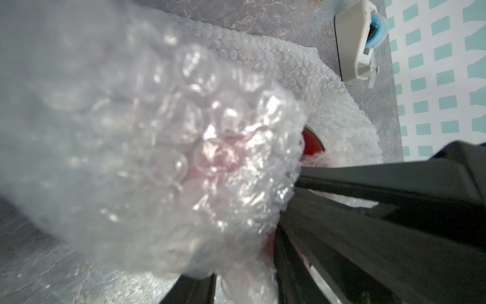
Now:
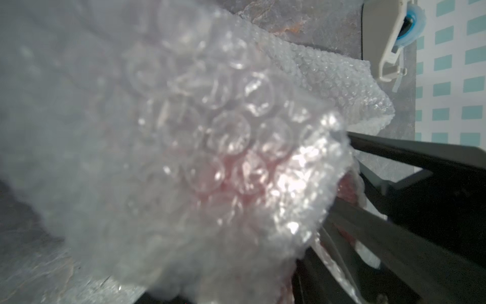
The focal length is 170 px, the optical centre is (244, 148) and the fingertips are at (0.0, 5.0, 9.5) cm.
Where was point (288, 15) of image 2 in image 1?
[269, 29]
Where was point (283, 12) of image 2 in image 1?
[264, 27]
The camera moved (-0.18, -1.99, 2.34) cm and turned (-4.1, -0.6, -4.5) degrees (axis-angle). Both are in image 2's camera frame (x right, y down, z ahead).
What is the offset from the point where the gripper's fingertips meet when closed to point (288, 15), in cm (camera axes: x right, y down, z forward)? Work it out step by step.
Same point in image 1: (269, 29)
Lens distortion: small
With the camera's turn undone = (269, 29) rotated by (4.1, 0.6, 4.5) degrees = (283, 12)
Parallax in x = 283 - 288 = -5 px, too small to triangulate
Depth ≈ 17.7 cm
Right of the camera ≈ 4.7 cm
Down from the camera ≈ -12.9 cm
Offset = (right, down, depth) - fingertips = (4.7, -12.9, 17.7) - (0.0, 5.0, 9.5) = (4.7, -17.9, 8.2) cm
Would closing now pinch that exact spot? no
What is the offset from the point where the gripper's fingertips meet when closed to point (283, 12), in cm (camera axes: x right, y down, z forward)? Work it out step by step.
Same point in image 1: (264, 27)
Lens distortion: small
With the camera's turn undone = (264, 27) rotated by (4.1, 0.6, 4.5) degrees = (277, 10)
Parallax in x = 277 - 283 = -6 px, too small to triangulate
Depth ≈ 17.2 cm
Right of the camera ≈ 4.0 cm
Down from the camera ≈ -12.9 cm
Offset = (right, down, depth) - fingertips = (4.0, -12.9, 17.2) - (0.0, 5.0, 9.5) = (4.0, -17.9, 7.7) cm
Would closing now pinch that exact spot? no
